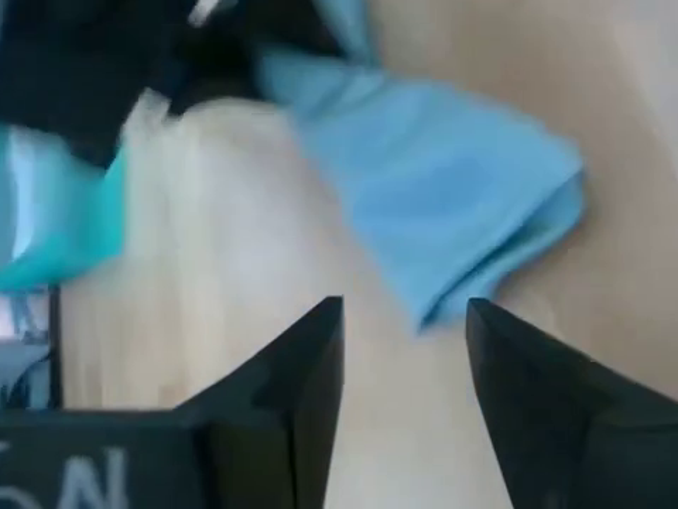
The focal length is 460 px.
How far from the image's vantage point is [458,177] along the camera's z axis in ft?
0.508

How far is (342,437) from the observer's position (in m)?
0.201

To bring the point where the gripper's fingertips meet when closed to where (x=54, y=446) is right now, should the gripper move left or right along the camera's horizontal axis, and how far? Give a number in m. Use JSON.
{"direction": "left", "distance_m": 0.038}

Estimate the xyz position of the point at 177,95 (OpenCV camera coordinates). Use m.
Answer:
(-0.060, -0.059, 0.173)

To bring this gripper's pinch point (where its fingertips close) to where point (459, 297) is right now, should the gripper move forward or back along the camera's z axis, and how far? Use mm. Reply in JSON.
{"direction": "forward", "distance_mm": 50}

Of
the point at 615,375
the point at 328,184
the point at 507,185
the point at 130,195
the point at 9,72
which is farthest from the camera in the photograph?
the point at 130,195

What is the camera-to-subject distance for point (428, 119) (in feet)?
0.529

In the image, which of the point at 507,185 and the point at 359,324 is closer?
the point at 507,185

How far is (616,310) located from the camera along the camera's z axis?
0.431 ft

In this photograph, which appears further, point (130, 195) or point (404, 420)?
point (130, 195)

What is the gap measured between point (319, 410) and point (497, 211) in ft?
0.310

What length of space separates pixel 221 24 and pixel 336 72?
0.044m

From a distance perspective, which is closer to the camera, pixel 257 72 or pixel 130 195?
pixel 257 72

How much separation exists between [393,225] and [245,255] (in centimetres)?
11.7

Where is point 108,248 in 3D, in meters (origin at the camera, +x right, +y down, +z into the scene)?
(-0.192, -0.005, 0.391)

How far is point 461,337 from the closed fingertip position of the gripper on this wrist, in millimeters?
65

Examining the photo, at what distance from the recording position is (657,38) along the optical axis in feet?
0.428

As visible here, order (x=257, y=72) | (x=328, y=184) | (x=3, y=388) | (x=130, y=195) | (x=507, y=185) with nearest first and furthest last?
(x=507, y=185), (x=257, y=72), (x=328, y=184), (x=130, y=195), (x=3, y=388)

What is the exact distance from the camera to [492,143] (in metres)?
0.147

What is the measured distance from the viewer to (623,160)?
0.134 meters

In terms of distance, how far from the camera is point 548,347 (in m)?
0.079

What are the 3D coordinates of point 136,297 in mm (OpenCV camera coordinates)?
(-154, 33, 357)

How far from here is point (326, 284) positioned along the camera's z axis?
21.6 cm

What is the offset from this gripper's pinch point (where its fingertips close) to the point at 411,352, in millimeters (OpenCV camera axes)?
(12, 20, 71)

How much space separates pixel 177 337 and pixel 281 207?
126mm

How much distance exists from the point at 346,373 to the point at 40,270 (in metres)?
0.330

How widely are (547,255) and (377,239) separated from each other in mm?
62
